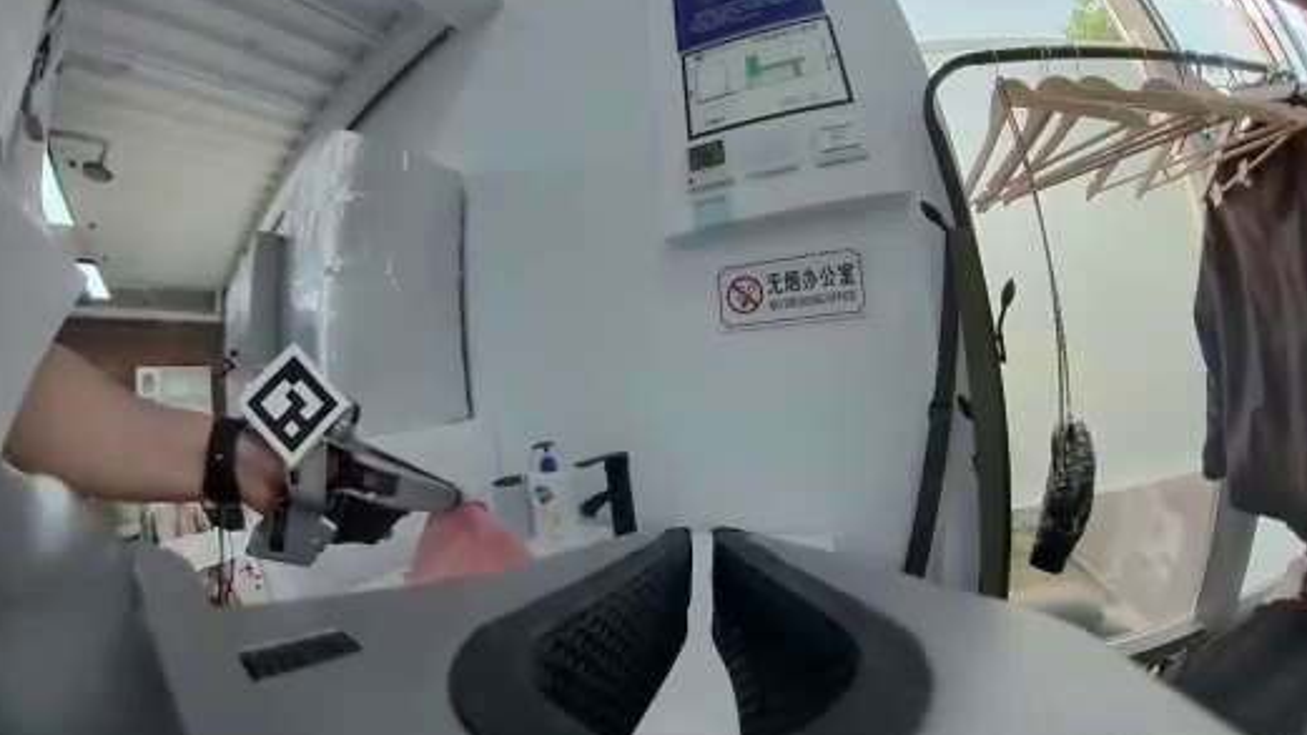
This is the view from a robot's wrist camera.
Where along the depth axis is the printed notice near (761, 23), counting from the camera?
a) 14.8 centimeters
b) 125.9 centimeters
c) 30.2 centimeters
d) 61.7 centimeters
d
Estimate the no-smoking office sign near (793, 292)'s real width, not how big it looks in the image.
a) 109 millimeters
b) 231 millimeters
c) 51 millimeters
a
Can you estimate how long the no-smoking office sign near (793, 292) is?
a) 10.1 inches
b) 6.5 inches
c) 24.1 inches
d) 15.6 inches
a
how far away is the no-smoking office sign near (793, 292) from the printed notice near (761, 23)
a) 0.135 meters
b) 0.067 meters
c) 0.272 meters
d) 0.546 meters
d
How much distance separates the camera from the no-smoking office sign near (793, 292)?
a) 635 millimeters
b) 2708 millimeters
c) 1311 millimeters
a
